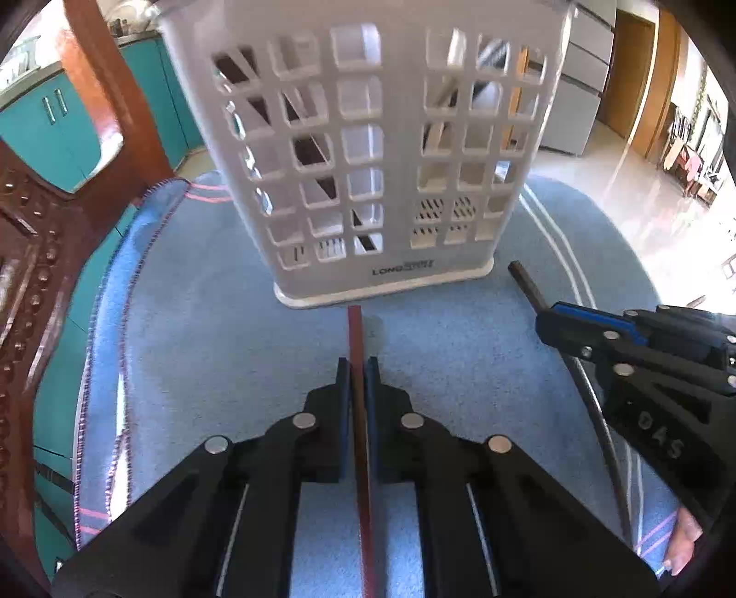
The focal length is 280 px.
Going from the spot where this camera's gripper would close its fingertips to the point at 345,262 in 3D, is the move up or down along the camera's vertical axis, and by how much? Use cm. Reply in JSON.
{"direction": "up", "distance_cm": 5.0}

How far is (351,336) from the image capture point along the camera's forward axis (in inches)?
5.30

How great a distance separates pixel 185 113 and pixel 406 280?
151.1 centimetres

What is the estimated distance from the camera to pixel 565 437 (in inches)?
3.78

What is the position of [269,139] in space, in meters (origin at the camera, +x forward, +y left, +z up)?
(0.076, 0.027, 0.049)

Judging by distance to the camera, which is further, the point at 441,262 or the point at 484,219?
the point at 441,262

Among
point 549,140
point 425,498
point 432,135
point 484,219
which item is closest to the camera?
point 425,498

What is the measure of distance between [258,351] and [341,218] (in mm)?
77

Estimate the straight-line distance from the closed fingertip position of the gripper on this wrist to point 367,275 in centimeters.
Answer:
4.7

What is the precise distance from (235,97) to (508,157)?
0.330ft

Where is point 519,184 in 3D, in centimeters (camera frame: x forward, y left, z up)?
(10.3, -7.3, 5.0)

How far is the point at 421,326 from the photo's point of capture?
139 millimetres

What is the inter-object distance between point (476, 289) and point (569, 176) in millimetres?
1540

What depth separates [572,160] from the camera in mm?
1194

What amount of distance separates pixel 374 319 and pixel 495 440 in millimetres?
89

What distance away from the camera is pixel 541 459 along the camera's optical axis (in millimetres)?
93

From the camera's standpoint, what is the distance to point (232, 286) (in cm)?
15.7

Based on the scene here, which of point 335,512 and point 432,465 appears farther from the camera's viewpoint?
point 335,512

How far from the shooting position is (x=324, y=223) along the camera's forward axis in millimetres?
112

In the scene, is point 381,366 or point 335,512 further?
point 381,366

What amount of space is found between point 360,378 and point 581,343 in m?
0.101

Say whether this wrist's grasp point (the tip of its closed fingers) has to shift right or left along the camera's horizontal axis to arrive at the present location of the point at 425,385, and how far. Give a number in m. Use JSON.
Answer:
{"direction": "right", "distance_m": 0.032}

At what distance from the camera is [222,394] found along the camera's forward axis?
0.121m

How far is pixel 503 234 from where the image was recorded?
169 mm

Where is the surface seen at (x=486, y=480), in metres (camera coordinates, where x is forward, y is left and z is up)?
(0.058, -0.035, -0.049)

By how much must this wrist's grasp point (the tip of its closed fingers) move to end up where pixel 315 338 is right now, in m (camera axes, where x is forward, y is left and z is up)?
(0.009, 0.020, 0.014)

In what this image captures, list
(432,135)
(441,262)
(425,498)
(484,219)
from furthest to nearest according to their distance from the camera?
(441,262)
(484,219)
(432,135)
(425,498)
